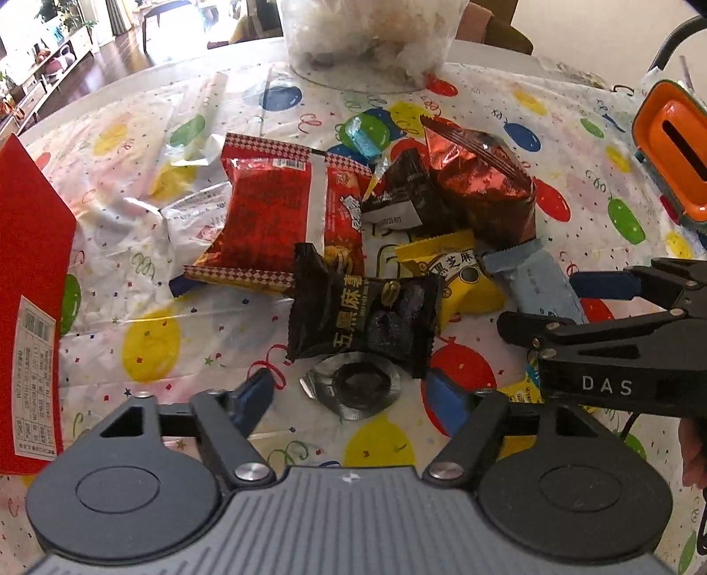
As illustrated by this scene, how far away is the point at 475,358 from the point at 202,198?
0.650 ft

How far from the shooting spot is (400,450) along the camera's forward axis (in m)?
0.152

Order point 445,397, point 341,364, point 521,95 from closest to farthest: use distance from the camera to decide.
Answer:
point 445,397 < point 341,364 < point 521,95

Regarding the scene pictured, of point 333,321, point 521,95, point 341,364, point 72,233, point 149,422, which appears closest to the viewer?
point 149,422

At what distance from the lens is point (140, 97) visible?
293 mm

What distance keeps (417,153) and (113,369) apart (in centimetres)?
21.8

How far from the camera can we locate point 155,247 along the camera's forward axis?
0.197 metres

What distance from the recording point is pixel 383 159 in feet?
0.768

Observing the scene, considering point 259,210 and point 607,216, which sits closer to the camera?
point 259,210

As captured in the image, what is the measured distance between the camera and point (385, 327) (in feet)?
0.495

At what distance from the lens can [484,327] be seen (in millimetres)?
184

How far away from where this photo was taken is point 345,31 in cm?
25.7

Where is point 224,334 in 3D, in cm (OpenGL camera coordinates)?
(-6.9, -2.2, -17.3)

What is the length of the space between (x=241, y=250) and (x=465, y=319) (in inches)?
5.07

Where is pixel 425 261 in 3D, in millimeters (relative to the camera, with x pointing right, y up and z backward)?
(41, 18, -177)

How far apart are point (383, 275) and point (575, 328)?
11.3cm

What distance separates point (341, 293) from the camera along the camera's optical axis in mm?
145

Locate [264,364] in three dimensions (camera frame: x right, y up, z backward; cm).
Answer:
(-4.4, -3.6, -16.7)

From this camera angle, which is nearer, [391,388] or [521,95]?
[391,388]

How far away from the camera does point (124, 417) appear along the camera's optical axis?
0.075 m

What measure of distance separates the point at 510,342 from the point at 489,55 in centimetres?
48.2

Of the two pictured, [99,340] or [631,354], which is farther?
[99,340]

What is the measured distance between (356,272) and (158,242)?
13.9 centimetres
